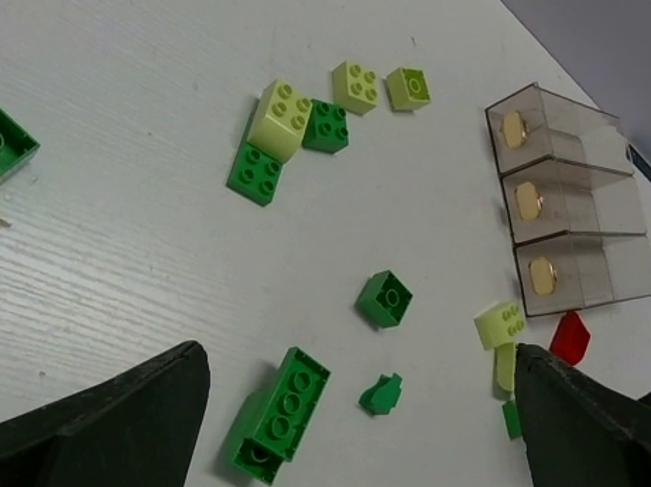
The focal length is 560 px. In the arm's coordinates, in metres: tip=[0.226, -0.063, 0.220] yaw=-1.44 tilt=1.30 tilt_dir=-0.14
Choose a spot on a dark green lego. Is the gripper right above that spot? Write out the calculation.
Dark green lego: pixel (384, 298)
Going straight down, the gripper lands at: (96, 409)
Offset right in the picture ≈ 0.186 m
Offset up in the picture ≈ 0.095 m
Picture right, in the arm's axes = (cos(yaw), sin(yaw)) = (cos(-1.44), sin(-1.44)) = (0.130, -0.991)
Picture up, in the arm's axes = (-sin(yaw), cos(yaw)) = (0.991, 0.130)
Move = offset right · picture right + offset up · picture up = 0.186 · (0.130, -0.991) + 0.095 · (0.991, 0.130) = (0.118, -0.172) m
Goal = tip + move = (0.226, -0.063) + (0.118, -0.172) = (0.344, -0.235) m
Length of the move = √(0.118² + (-0.172)²) = 0.209 m
Lined up (within 0.02 m)? 0.209 ≥ 0.02, so no
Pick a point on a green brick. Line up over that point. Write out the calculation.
Green brick: pixel (328, 131)
Going straight down, the gripper lands at: (96, 409)
Offset right in the picture ≈ 0.123 m
Offset up in the picture ≈ 0.211 m
Picture right, in the arm's axes = (cos(yaw), sin(yaw)) = (cos(-1.44), sin(-1.44)) = (0.130, -0.991)
Picture up, in the arm's axes = (-sin(yaw), cos(yaw)) = (0.991, 0.130)
Move = offset right · picture right + offset up · picture up = 0.123 · (0.130, -0.991) + 0.211 · (0.991, 0.130) = (0.225, -0.094) m
Goal = tip + move = (0.226, -0.063) + (0.225, -0.094) = (0.451, -0.157) m
Length of the move = √(0.225² + (-0.094)²) = 0.244 m
Lined up already (within 0.02 m)? 0.244 ≥ 0.02, so no
